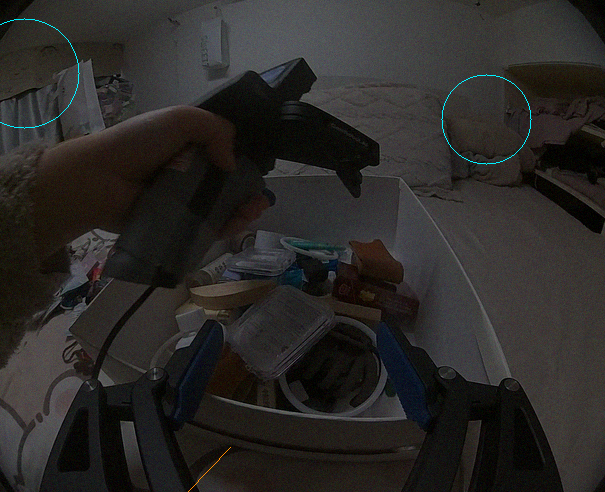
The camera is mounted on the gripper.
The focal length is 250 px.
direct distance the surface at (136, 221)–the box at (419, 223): 10 inches
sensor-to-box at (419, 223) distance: 9 inches
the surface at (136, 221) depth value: 4 inches
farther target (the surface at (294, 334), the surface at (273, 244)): The surface at (273, 244)
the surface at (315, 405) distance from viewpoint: 6 inches
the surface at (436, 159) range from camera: 25 inches
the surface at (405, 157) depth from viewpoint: 25 inches
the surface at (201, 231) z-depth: 5 inches
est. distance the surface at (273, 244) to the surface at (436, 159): 23 inches
